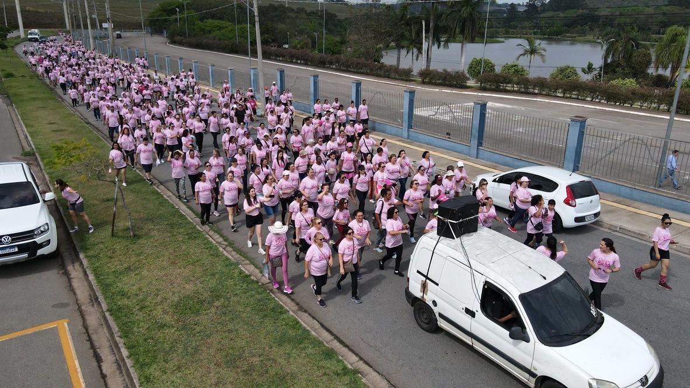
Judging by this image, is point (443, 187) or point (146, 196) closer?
point (443, 187)

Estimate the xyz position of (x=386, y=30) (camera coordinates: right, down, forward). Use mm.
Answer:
(4939, -19445, 59438)

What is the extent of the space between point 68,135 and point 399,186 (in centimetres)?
1598

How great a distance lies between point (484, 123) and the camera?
17.7m

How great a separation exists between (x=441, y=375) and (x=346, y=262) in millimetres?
2456

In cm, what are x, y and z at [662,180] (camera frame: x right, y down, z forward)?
(856, -35, 1346)

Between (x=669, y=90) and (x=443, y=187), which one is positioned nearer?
(x=443, y=187)

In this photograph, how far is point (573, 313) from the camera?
645 centimetres

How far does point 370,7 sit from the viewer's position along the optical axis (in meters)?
67.8

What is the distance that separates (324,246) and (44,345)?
15.0ft

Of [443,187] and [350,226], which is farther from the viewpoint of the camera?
[443,187]

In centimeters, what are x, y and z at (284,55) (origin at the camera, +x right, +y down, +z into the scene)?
(-673, -1546, 5584)

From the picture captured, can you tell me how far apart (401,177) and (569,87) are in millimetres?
24598

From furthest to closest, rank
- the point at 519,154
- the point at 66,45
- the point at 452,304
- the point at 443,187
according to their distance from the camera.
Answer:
1. the point at 66,45
2. the point at 519,154
3. the point at 443,187
4. the point at 452,304

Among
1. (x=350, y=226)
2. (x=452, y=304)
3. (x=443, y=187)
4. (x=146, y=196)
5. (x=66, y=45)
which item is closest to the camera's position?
(x=452, y=304)

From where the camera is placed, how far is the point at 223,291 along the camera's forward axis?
8.88 metres

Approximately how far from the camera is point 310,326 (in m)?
7.93

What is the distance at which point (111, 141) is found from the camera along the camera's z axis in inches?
796

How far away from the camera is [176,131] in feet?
54.5

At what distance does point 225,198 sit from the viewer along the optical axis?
11352 mm

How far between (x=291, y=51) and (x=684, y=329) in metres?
51.4

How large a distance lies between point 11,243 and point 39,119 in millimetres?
18805

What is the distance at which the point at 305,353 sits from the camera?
7.16 metres
